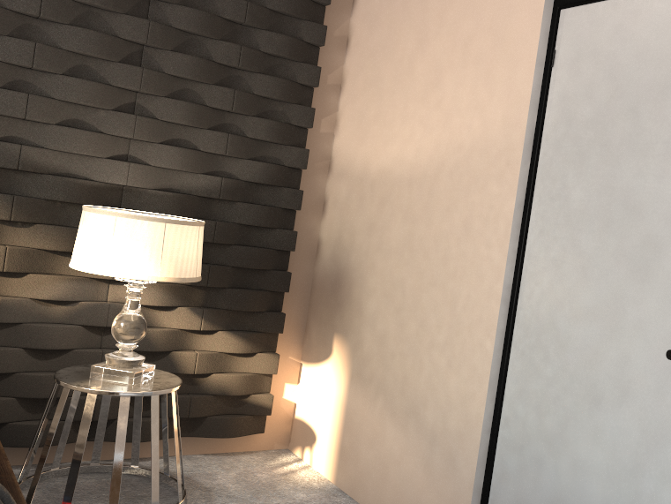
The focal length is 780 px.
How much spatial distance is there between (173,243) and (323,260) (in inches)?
43.1

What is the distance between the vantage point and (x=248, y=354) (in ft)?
12.5

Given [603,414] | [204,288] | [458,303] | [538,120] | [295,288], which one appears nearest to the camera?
[603,414]

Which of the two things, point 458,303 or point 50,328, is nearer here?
point 458,303

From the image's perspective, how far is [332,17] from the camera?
386cm

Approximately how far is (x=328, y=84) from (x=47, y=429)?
6.48 ft

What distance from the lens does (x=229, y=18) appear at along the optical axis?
3.55m

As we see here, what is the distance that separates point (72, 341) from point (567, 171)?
2.14 metres

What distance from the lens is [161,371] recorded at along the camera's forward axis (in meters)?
3.31

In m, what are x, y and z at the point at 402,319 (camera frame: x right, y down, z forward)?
(0.28, 0.28, 3.21)

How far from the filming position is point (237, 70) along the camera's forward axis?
143 inches

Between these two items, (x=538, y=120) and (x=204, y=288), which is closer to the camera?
(x=538, y=120)

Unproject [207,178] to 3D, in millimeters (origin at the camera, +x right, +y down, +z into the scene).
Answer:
(-559, -327, 3587)

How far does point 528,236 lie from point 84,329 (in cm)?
191

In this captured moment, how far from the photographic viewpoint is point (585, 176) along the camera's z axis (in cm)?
242

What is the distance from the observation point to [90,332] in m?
3.46

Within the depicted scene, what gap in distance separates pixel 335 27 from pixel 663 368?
248 cm

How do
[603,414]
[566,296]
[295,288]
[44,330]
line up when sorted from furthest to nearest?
[295,288]
[44,330]
[566,296]
[603,414]

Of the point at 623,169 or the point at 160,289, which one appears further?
the point at 160,289

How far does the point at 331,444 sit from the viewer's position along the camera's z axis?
3.62 meters

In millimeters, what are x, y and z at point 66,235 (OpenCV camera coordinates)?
(-1064, -69, 3336)

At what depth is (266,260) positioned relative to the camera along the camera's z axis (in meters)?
3.76

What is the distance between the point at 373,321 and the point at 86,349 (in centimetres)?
119
